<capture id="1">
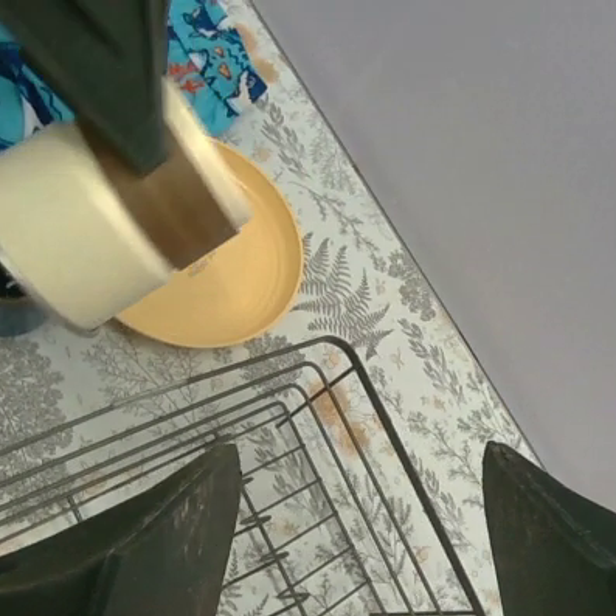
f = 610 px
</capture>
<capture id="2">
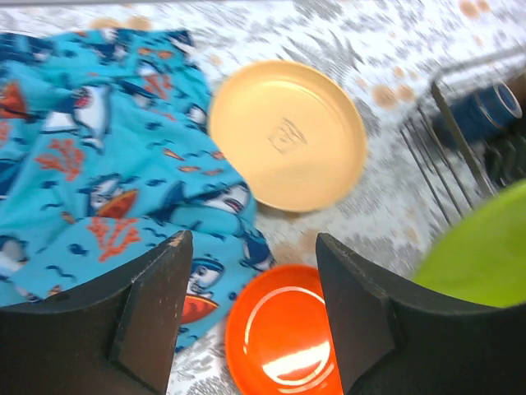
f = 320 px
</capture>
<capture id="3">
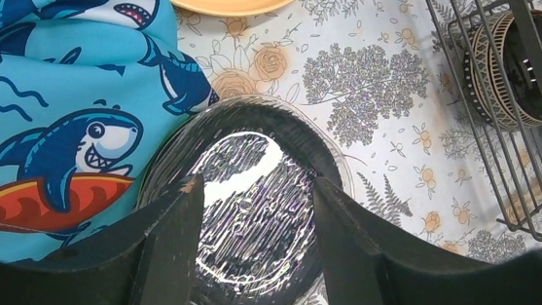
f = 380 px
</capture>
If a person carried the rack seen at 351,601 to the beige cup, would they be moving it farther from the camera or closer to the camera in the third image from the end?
Closer.
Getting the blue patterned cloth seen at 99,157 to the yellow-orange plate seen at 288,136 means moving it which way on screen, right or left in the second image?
Right.
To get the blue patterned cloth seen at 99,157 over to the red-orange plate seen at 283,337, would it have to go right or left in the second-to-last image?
Right.
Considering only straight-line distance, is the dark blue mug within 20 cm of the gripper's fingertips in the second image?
No.
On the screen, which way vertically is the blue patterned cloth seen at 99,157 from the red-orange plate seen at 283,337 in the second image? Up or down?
Up.
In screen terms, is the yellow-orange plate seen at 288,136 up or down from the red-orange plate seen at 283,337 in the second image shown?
Up.
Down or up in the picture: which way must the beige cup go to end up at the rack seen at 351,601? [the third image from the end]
Down.
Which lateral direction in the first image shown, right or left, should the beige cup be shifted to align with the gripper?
Right.
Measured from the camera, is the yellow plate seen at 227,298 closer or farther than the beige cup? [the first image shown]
Farther.
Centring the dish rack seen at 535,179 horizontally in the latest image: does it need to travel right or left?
Left.
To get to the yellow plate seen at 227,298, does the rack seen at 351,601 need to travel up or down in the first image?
Up.
